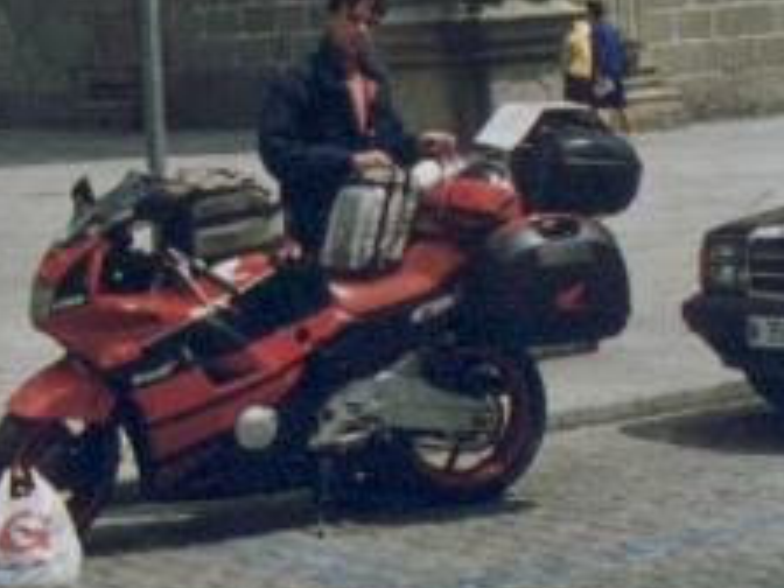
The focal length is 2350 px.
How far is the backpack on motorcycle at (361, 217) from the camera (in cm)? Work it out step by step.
Edge pixels: (367, 179), (367, 275)
Physical size ≈ 29.4 cm
Size in pixels = 275 - 179 = 96 px
Distance from the camera = focal length × physical size / size in pixels = 2350 × 29.4 / 96 = 719.7 cm
